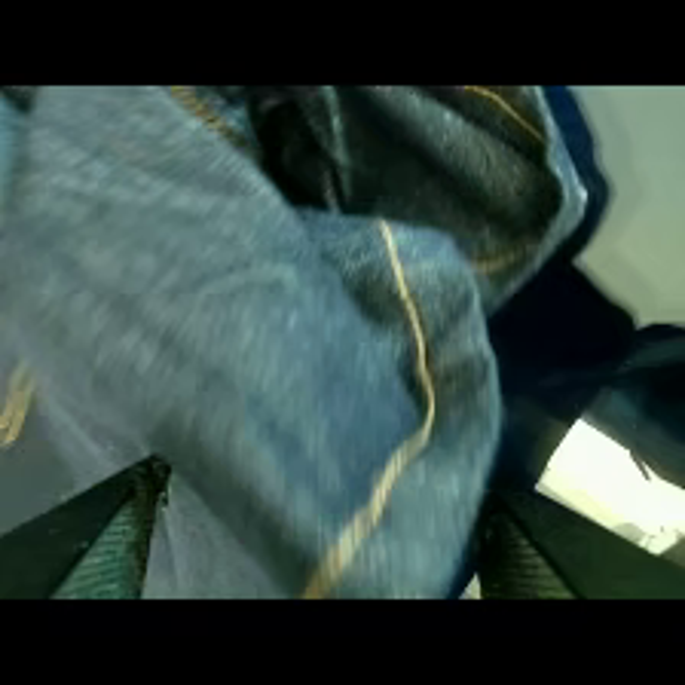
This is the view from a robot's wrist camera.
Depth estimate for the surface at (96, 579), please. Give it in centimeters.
15.0 cm.
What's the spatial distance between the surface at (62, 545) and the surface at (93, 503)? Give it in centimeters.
2.2 cm.
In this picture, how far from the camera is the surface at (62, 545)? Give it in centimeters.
14.1 cm.
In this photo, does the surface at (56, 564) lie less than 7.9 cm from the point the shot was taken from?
No.
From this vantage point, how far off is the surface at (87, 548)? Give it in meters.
0.143 m.
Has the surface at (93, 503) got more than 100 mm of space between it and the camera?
Yes.
